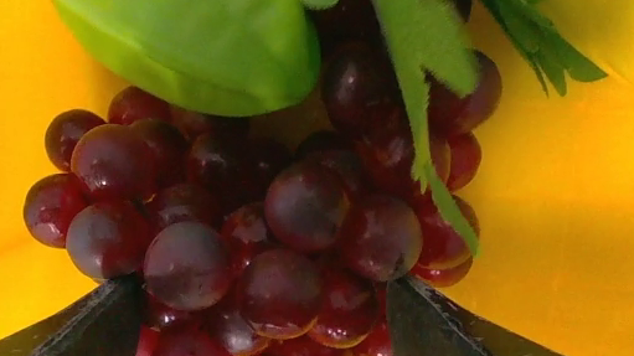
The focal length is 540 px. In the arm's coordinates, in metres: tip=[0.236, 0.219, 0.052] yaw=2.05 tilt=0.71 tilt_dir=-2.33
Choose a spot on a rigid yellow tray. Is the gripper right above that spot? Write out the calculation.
Rigid yellow tray: pixel (628, 196)
Where the gripper would land: (264, 284)
Offset right in the image ≈ 0.099 m
Offset up in the image ≈ 0.023 m
Image right, in the arm's axes = (cos(yaw), sin(yaw)) = (cos(2.05), sin(2.05)) = (-0.461, 0.887)
Image up, in the arm's axes = (-sin(yaw), cos(yaw)) = (-0.887, -0.461)
Move = offset right * image right + offset up * image up = 0.099 * (-0.461, 0.887) + 0.023 * (-0.887, -0.461) = (-0.066, 0.077) m
Target = tip + move = (0.236, 0.219) + (-0.066, 0.077) = (0.170, 0.296) m
Length of the move = sqrt((-0.066)^2 + 0.077^2) = 0.101 m
Lined up (within 0.02 m)? 0.101 >= 0.02, so no
